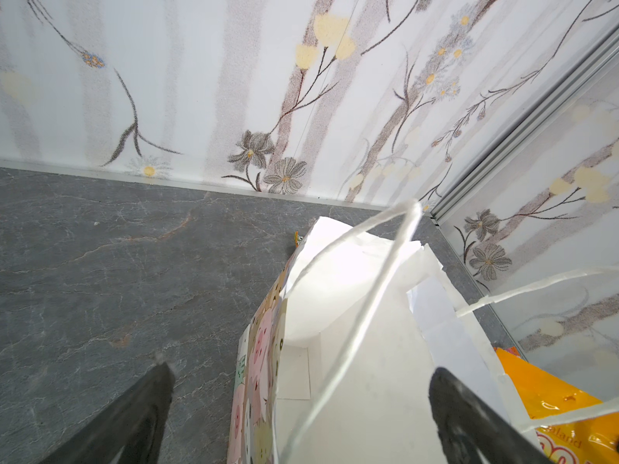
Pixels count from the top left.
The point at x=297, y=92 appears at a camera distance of 19 in.
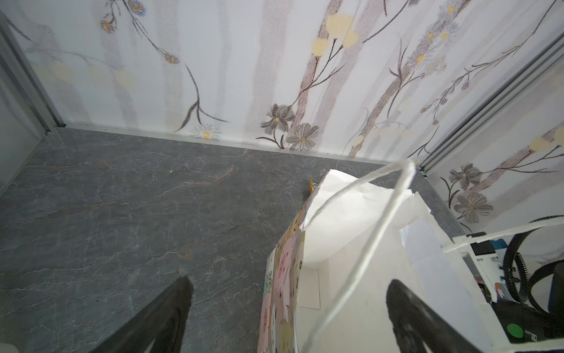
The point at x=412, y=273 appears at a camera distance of 9 in.
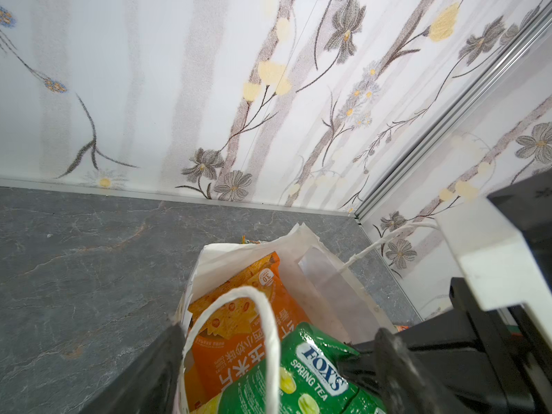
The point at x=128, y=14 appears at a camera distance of 13 in.
